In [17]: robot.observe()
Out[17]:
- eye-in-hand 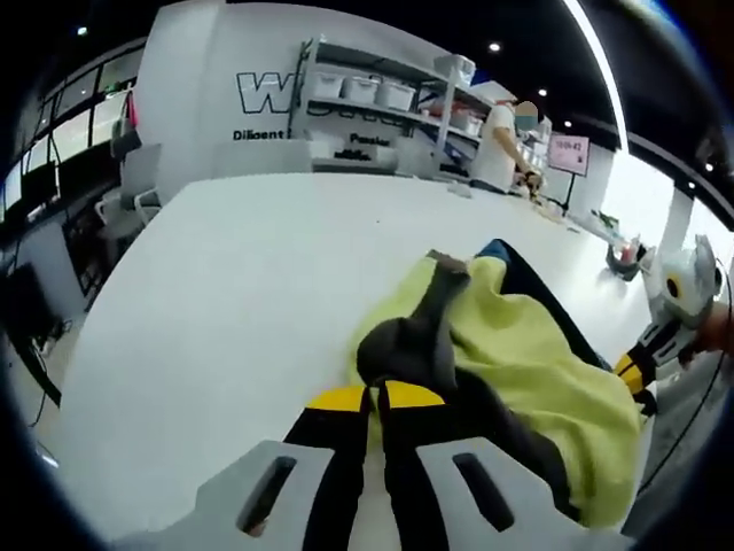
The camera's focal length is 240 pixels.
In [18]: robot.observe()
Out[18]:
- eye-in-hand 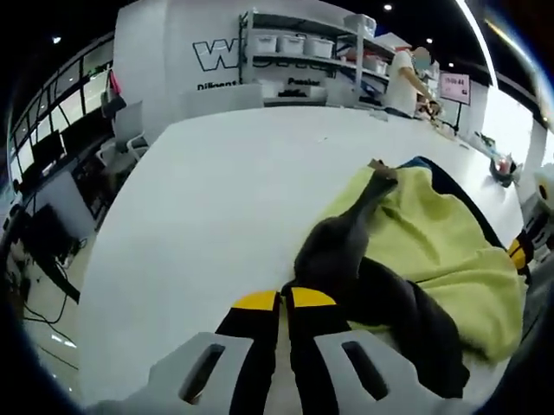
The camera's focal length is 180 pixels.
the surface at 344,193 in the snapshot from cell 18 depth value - 9 inches
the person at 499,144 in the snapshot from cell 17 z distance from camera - 52 inches
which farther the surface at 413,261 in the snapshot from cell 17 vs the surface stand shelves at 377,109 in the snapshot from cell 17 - the surface stand shelves at 377,109 in the snapshot from cell 17
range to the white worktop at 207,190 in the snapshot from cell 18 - 10 inches
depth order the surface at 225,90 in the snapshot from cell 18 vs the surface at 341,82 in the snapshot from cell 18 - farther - the surface at 341,82 in the snapshot from cell 18
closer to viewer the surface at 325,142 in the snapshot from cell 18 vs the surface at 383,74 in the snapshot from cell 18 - the surface at 325,142 in the snapshot from cell 18
